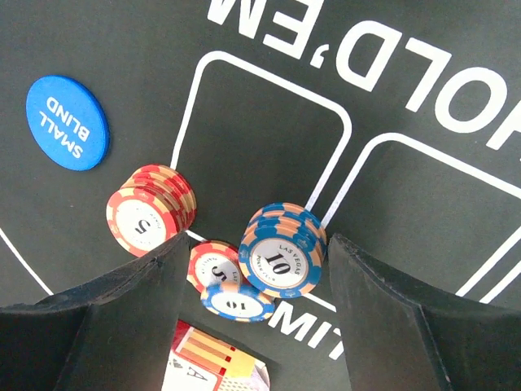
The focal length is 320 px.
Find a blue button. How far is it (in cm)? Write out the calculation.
Position in the image: (66, 117)
Edge pixels: (38, 81), (97, 164)
Span in the image = sqrt((97 - 38)^2 + (164 - 81)^2) = 102 px
Physical span ≈ 4.9 cm
Depth = focal length * physical span / span in the image = 320 * 4.9 / 102 = 15.4 cm
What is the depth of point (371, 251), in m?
0.148
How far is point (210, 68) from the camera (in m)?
0.136
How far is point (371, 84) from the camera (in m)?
0.120
